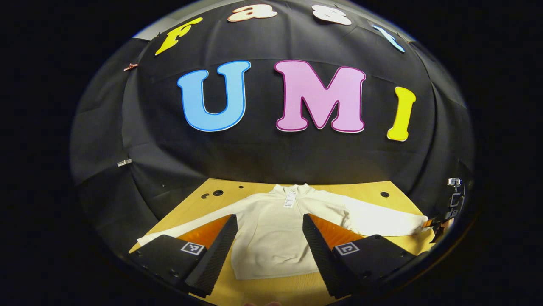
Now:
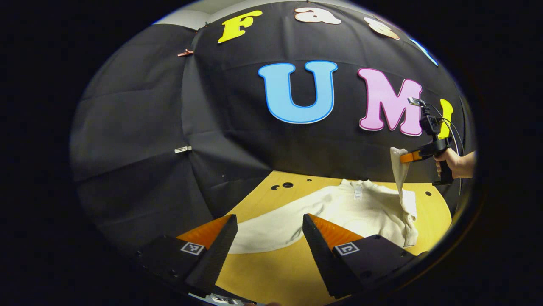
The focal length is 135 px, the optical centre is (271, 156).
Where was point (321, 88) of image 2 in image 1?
[232, 91]
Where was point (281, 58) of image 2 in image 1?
[197, 65]
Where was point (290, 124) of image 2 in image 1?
[206, 132]
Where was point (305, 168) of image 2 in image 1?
[236, 175]
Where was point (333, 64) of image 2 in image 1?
[247, 63]
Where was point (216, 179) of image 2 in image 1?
[157, 189]
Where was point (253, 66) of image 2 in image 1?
[175, 77]
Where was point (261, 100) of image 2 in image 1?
[180, 111]
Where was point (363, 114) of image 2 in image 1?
[281, 114]
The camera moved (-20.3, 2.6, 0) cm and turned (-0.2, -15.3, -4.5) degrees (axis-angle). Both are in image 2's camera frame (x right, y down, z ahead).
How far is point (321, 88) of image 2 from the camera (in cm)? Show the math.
Match in image 1: (232, 91)
Lens distortion: too large to triangulate
Depth ~ 45.3 cm
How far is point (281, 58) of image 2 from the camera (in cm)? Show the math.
Match in image 1: (197, 65)
Lens distortion: too large to triangulate
Depth ~ 44.3 cm
